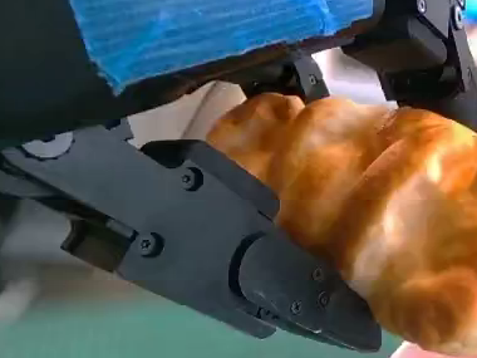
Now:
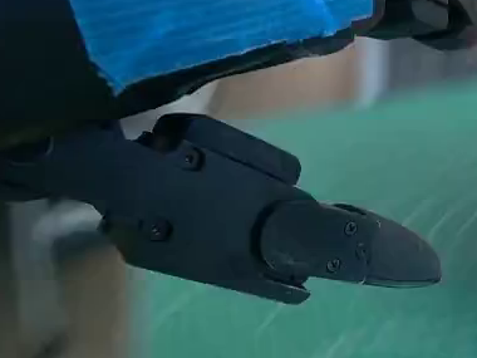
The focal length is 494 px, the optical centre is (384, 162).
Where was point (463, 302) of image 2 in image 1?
out of view
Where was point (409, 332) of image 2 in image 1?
out of view
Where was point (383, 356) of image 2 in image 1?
out of view
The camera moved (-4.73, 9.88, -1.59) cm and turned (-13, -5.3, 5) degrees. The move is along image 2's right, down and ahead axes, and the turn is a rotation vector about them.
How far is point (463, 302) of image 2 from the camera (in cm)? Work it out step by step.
Match in image 1: out of view, so can't triangulate
Estimated depth ≈ 31.5 cm
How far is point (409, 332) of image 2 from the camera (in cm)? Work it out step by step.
Match in image 1: out of view, so can't triangulate
Estimated depth ≈ 29.6 cm
